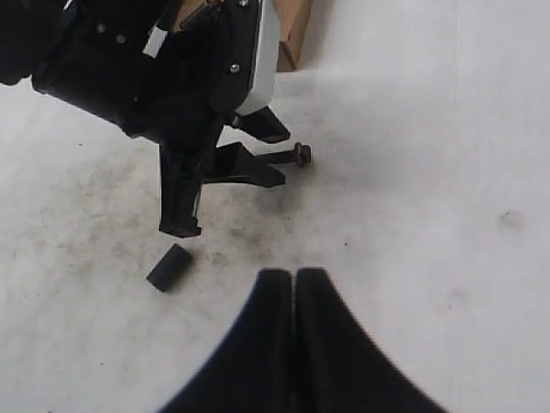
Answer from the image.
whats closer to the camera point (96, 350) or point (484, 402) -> point (484, 402)
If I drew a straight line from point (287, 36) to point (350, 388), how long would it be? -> 48.5 centimetres
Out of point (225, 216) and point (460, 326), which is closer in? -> point (460, 326)
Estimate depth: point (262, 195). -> 46.5 centimetres
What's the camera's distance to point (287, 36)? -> 52.8 centimetres
